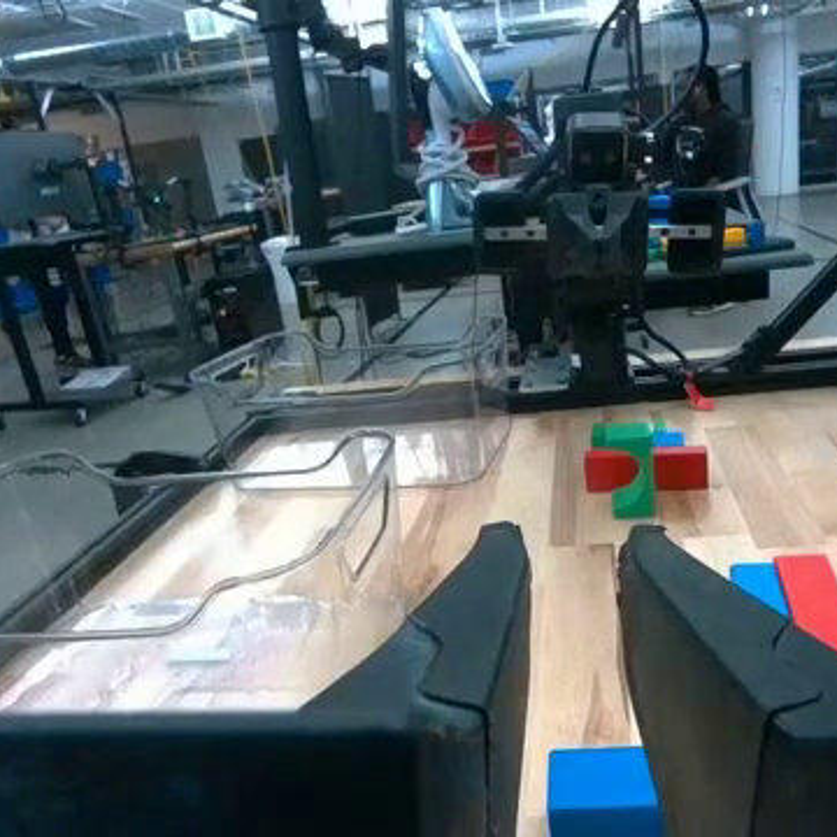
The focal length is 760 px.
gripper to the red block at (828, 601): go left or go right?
Right.
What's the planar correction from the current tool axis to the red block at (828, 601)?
Right: 5.7 inches and down: 5.8 inches.
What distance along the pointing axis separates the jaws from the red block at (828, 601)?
8.5 inches.
